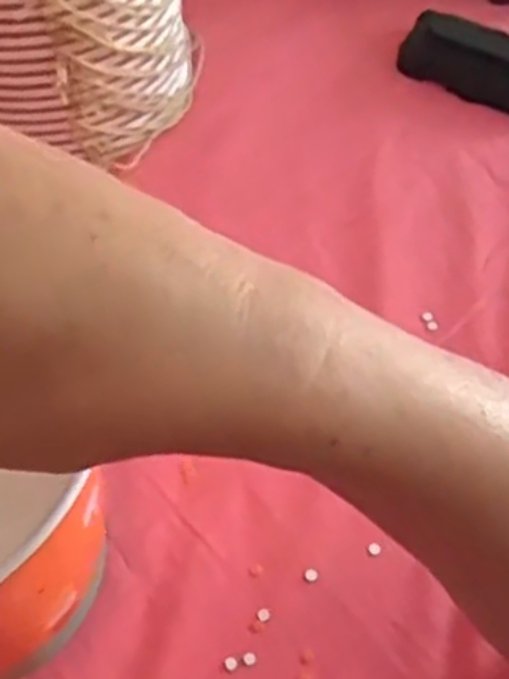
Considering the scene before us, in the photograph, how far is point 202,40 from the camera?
2.048 ft

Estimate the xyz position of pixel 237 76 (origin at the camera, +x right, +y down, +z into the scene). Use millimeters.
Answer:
(-11, -169, 606)

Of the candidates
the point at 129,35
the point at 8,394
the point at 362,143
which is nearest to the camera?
the point at 8,394

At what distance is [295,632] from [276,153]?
0.965 ft

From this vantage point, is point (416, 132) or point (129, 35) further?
point (416, 132)

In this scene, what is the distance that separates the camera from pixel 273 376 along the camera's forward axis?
0.692 feet

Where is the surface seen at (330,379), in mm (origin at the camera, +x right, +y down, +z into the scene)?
(18, 10, 217)

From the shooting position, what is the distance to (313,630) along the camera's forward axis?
0.398 meters

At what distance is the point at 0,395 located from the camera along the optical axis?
0.680ft

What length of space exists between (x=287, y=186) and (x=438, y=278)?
10.9cm

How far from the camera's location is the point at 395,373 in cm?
23.2

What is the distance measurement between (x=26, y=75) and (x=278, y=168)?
15.4 centimetres

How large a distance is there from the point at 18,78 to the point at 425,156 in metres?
0.237

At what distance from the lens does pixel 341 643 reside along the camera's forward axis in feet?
1.298

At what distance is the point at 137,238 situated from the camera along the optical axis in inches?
8.31

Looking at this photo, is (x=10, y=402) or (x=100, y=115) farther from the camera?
(x=100, y=115)

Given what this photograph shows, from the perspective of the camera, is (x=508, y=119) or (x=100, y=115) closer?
(x=100, y=115)

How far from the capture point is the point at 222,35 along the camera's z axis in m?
0.628

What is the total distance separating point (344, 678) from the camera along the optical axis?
38.9 cm

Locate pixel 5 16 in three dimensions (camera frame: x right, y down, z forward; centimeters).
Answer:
(-12.4, -16.1, 47.2)

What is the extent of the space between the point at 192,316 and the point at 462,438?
0.263ft

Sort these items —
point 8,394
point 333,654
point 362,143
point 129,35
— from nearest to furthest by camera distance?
1. point 8,394
2. point 333,654
3. point 129,35
4. point 362,143

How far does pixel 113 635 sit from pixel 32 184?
24.4cm
